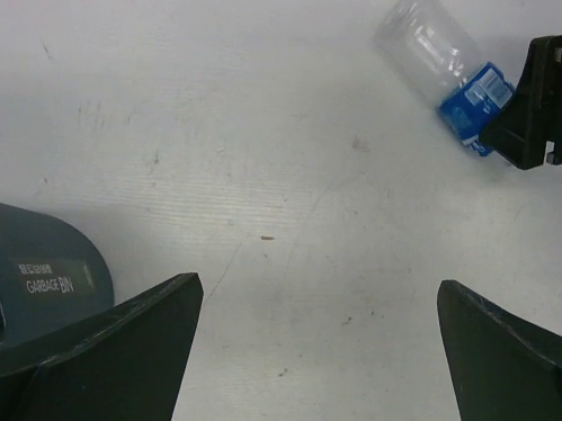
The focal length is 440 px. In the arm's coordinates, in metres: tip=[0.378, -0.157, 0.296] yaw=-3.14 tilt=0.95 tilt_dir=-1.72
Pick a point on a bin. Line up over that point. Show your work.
Bin: pixel (36, 278)
Going straight down, the gripper lands at: (271, 270)
Gap right in the image: about -0.140 m
Gap up in the image: about -0.003 m
Image right, in the arm's axes = (cos(yaw), sin(yaw)) = (cos(-3.14), sin(-3.14)) = (-1.000, -0.002)
Image up, in the arm's axes = (-sin(yaw), cos(yaw)) = (0.002, -1.000)
Move = gap right * image right + gap up * image up = -0.140 * (-1.000, -0.002) + (-0.003) * (0.002, -1.000) = (0.140, 0.003) m
Goal = tip + move = (0.378, -0.157) + (0.140, 0.003) = (0.518, -0.154) m
Distance to move = sqrt(0.140^2 + 0.003^2) = 0.140 m
Lined up already (within 0.02 m)? 0.140 >= 0.02, so no
